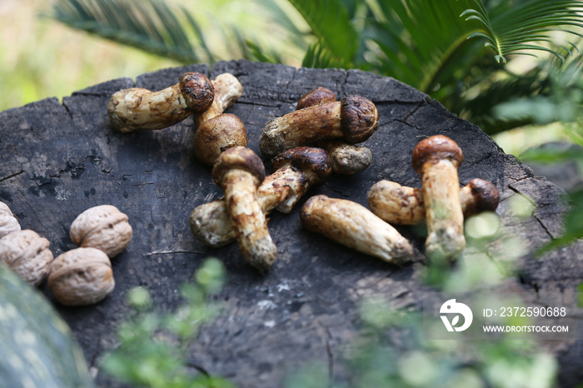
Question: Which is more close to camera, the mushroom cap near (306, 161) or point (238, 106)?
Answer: The mushroom cap near (306, 161).

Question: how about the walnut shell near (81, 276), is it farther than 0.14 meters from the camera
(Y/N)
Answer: Y.

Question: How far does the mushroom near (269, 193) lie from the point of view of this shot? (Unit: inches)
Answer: Roughly 15.1 inches.

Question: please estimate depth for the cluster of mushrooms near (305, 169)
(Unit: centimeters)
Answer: Roughly 39.8 centimeters.

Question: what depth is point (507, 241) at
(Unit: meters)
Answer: Roughly 0.363 meters.

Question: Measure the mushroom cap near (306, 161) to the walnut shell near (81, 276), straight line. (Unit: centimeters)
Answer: Roughly 15.2 centimeters.

